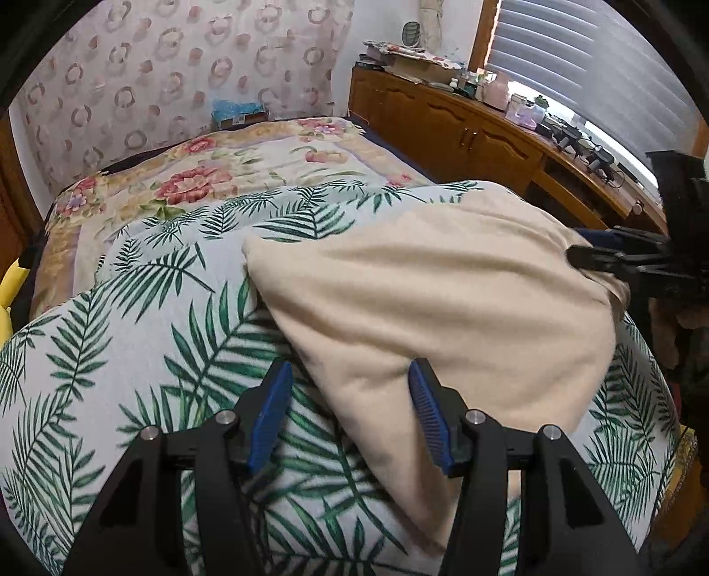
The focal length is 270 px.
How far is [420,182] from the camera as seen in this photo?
838mm

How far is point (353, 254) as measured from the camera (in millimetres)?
147

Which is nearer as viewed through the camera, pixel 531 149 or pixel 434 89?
pixel 531 149

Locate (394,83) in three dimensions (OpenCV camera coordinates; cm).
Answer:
(26.3, -132.4, 132.1)

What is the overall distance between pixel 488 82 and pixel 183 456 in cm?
182.2

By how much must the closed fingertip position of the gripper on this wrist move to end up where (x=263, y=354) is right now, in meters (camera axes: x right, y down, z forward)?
(-0.048, -0.002, 0.011)

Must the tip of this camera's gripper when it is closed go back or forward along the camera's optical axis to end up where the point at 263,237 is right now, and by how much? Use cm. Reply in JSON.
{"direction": "forward", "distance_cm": 6.5}

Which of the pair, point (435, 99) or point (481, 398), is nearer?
point (481, 398)

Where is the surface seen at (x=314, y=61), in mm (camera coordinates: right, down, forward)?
(-255, -1567, 1324)

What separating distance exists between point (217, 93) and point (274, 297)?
183.6 centimetres

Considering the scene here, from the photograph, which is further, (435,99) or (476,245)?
(435,99)

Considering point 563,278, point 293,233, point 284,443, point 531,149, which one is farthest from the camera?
point 531,149

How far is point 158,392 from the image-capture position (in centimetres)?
11.7

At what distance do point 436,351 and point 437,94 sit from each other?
1.558m

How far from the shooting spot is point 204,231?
444 millimetres

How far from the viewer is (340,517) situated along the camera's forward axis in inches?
3.72

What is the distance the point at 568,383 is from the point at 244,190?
0.798 m

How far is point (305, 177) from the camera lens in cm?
76.8

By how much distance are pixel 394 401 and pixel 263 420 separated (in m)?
0.055

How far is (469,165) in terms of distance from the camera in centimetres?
119.0

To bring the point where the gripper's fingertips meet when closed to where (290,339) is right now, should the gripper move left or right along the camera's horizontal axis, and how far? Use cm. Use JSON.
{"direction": "left", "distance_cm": 2.8}

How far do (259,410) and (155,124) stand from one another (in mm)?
1901

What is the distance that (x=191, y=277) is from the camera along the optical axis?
166 mm

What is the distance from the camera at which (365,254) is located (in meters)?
0.147

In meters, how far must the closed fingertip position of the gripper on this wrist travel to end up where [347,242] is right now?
0.068

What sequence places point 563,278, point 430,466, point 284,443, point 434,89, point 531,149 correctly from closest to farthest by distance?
1. point 430,466
2. point 284,443
3. point 563,278
4. point 531,149
5. point 434,89

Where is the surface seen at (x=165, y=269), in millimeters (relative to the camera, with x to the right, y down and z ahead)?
(-138, -18, 167)
